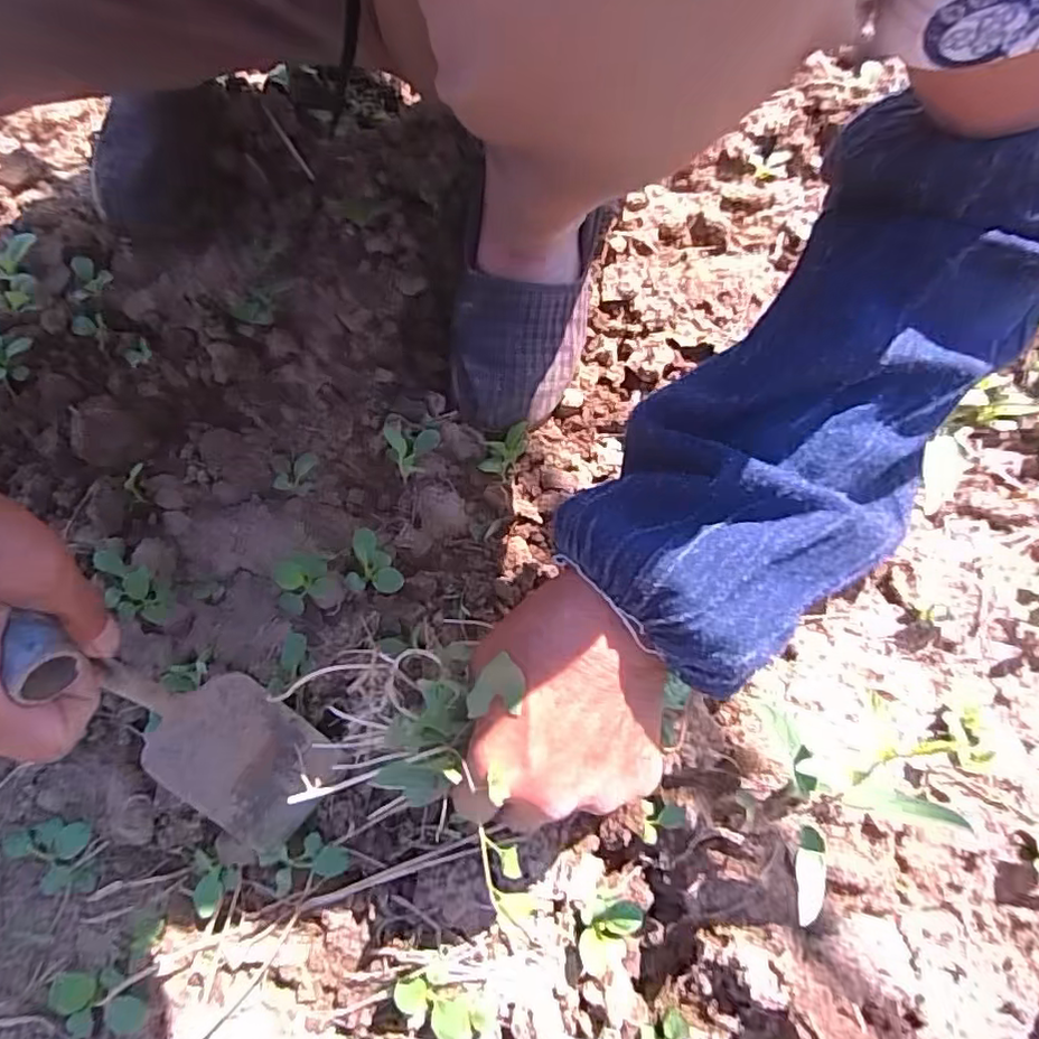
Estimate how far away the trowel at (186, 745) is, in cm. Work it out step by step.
Edges: (9, 615), (313, 810)
True size ~ 17.1 cm
Apparent size = sqrt((313 - 9)**2 + (810 - 615)**2) = 361 px
Focal length ~ 650 px
Depth = focal length * true size / apparent size = 650 * 17.1 / 361 = 30.8 cm
